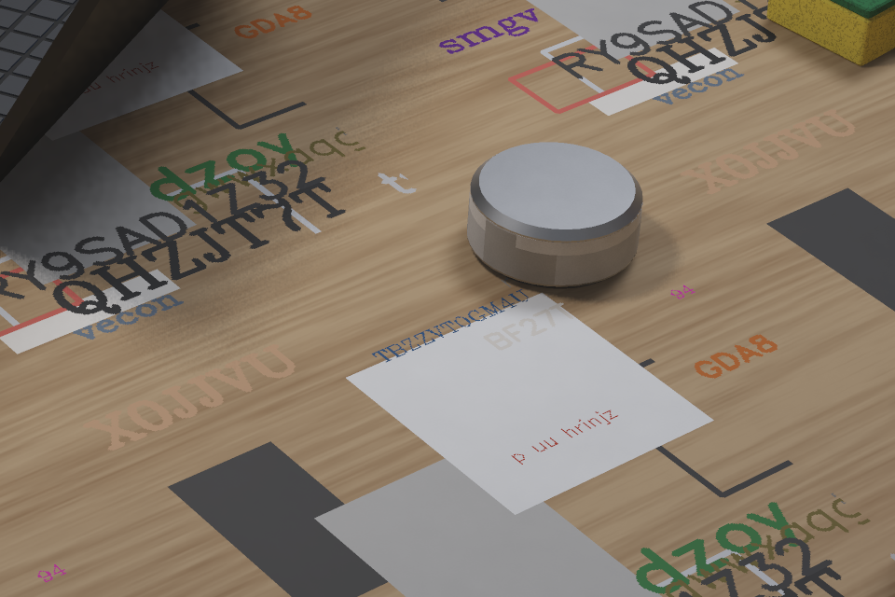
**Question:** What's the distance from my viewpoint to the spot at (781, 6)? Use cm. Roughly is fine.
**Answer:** 191 cm.

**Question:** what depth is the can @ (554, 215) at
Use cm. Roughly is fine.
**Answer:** 170 cm.

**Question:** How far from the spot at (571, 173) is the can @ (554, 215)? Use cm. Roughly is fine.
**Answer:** 4 cm.

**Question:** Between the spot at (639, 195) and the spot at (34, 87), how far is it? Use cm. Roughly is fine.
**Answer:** 30 cm.

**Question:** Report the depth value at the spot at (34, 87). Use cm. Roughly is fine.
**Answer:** 165 cm.

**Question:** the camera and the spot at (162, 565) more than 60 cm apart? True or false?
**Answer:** True.

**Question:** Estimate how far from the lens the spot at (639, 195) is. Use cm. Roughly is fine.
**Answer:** 172 cm.

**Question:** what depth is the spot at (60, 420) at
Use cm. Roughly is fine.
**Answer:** 160 cm.

